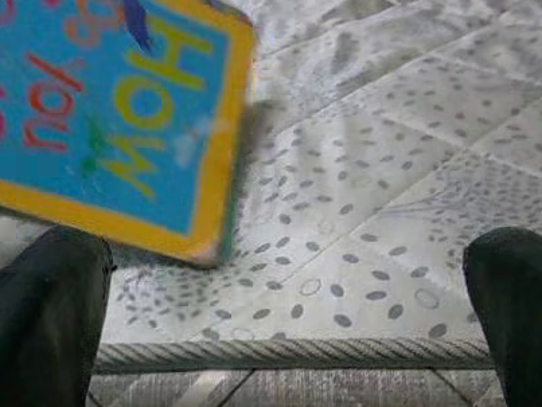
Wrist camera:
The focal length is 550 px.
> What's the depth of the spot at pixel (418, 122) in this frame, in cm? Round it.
Its depth is about 34cm.
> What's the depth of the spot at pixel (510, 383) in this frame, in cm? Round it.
Its depth is about 9cm.
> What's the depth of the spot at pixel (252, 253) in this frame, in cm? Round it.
Its depth is about 26cm.
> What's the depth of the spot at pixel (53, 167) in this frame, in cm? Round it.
Its depth is about 25cm.
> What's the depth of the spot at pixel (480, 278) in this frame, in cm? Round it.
Its depth is about 10cm.
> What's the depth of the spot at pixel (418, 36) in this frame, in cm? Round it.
Its depth is about 45cm.
